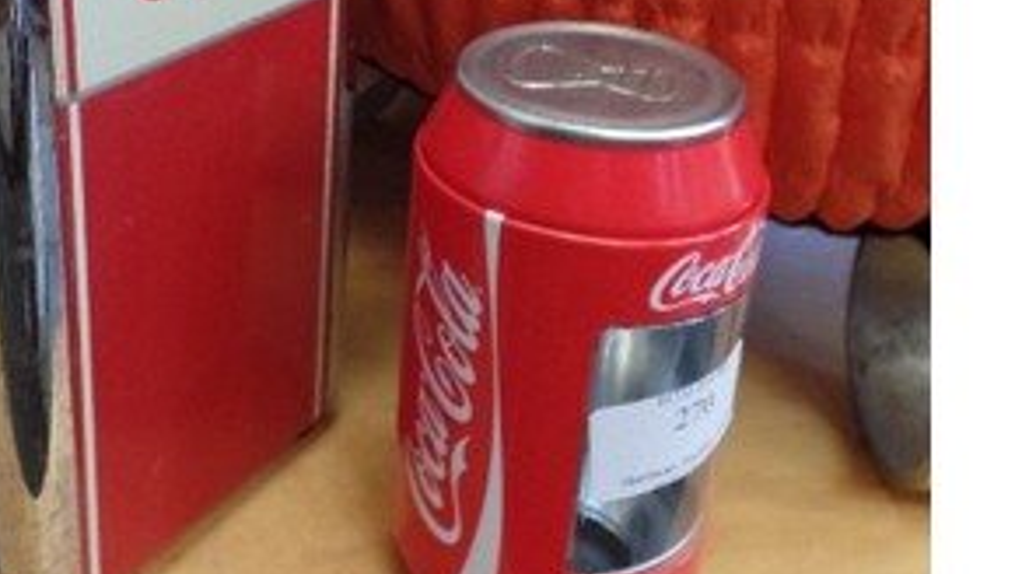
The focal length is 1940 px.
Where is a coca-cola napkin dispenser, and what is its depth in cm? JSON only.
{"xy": [29, 85], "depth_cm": 35.8}
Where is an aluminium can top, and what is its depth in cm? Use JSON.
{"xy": [600, 85], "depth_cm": 38.0}
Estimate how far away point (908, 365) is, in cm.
42.8
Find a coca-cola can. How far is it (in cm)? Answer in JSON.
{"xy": [572, 330], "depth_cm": 36.5}
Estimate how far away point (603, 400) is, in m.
0.37
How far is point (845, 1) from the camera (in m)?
0.41
